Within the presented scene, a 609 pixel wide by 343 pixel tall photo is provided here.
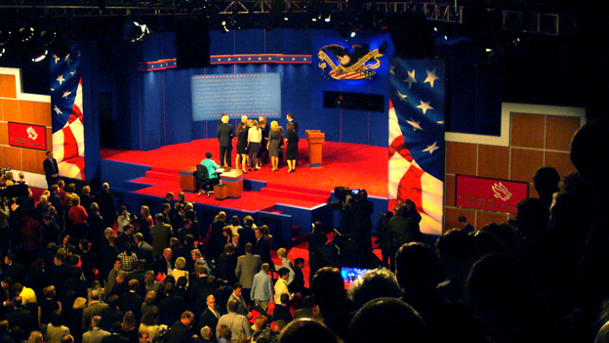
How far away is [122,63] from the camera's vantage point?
62.0 feet

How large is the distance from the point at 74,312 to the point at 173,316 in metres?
1.12

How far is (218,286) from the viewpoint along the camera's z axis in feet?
29.4

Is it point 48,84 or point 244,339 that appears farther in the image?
point 48,84

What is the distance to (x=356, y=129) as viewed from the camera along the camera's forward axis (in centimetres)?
2117

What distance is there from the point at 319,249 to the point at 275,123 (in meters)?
7.33

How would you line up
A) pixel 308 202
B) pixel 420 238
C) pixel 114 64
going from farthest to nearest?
pixel 114 64, pixel 308 202, pixel 420 238

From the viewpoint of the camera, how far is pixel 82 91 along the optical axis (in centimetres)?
1663

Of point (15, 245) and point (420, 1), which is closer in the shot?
point (15, 245)

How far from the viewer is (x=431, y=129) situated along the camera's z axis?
1334 cm

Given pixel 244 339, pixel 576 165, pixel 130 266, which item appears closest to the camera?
pixel 576 165

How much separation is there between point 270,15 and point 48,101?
5378mm

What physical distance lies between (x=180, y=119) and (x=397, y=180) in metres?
8.17

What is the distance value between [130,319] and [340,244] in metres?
4.44

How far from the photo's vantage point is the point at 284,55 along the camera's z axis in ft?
69.9

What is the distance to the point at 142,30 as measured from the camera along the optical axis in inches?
586

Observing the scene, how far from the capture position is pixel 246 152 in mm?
17108

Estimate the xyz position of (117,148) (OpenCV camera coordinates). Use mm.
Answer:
(-4666, -582, 19257)

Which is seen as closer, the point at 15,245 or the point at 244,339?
the point at 244,339

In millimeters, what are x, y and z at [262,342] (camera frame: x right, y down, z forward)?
(-215, 860, 3950)

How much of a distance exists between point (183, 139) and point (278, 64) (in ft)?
11.1

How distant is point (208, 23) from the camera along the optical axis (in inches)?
606

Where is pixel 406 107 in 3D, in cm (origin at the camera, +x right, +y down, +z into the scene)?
(176, -111, 1354)
